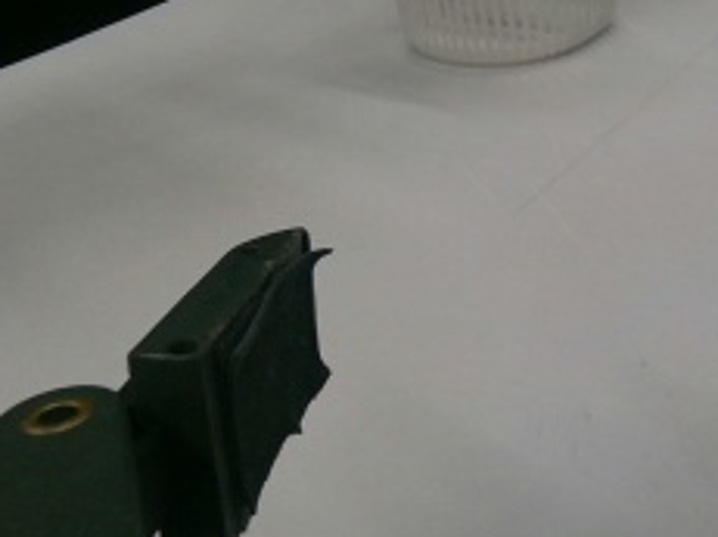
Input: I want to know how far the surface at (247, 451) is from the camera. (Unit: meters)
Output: ~0.079 m
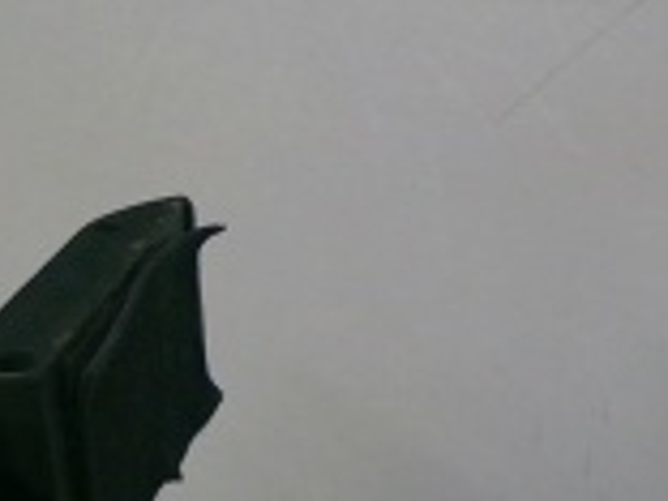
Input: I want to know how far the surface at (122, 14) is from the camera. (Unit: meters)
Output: ~0.328 m
